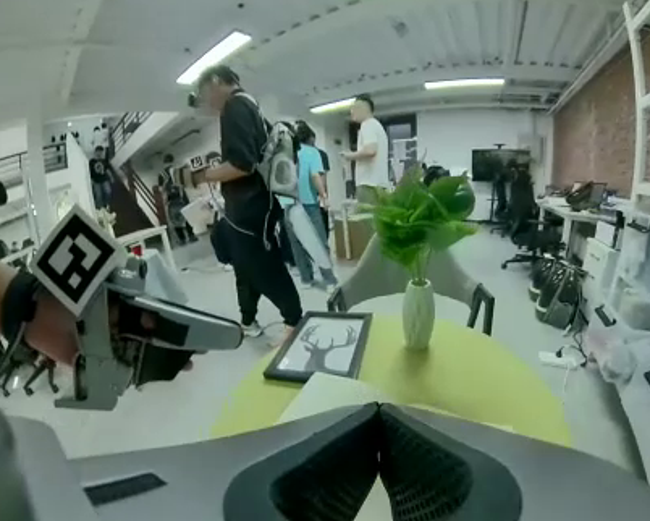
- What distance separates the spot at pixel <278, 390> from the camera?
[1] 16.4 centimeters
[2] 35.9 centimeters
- 2
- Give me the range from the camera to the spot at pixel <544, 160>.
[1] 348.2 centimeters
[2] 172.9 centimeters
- 1
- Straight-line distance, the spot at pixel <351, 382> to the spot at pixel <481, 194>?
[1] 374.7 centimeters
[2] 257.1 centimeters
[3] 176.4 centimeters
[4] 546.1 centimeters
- 4
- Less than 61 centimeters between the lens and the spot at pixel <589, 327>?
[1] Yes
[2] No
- 2
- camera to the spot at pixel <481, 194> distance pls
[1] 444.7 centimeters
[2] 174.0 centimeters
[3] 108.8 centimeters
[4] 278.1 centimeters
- 1
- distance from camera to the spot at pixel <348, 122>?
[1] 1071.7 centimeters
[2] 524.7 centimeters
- 2
